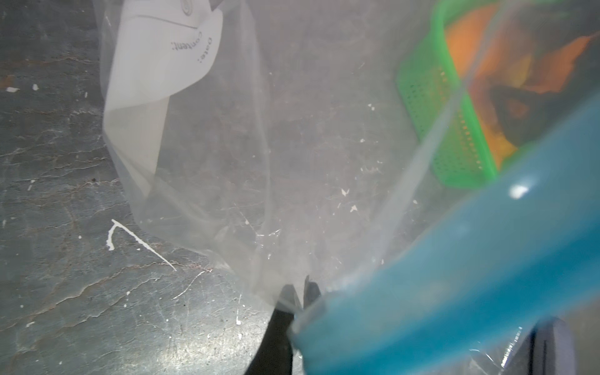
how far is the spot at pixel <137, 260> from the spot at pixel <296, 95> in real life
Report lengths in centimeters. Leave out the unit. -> 23.4
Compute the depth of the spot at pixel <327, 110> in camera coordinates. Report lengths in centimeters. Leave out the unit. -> 27.8
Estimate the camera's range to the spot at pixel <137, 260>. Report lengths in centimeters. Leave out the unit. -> 19.2
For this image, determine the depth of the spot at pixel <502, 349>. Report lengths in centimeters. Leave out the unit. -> 35.2
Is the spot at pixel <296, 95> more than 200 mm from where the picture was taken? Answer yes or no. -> Yes
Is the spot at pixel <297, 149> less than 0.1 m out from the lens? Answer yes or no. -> No
